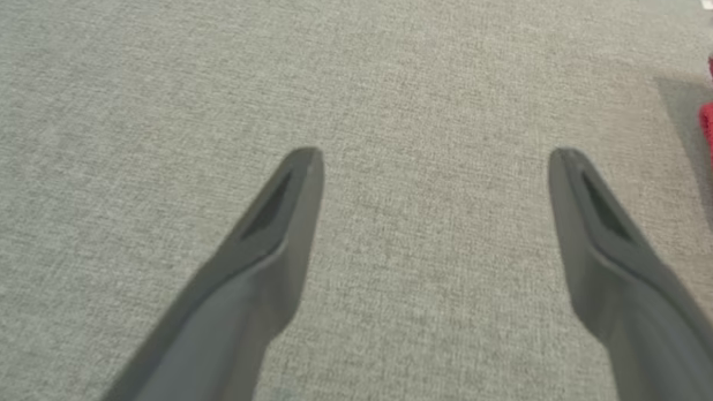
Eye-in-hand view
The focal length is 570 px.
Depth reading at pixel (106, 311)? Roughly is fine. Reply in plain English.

17 centimeters.

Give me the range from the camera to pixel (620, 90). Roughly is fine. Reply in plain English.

Depth: 25 centimeters.

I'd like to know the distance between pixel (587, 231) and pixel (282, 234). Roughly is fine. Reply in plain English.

Estimated: 4 centimeters.

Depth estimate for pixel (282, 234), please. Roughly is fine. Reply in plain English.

Around 8 centimeters.

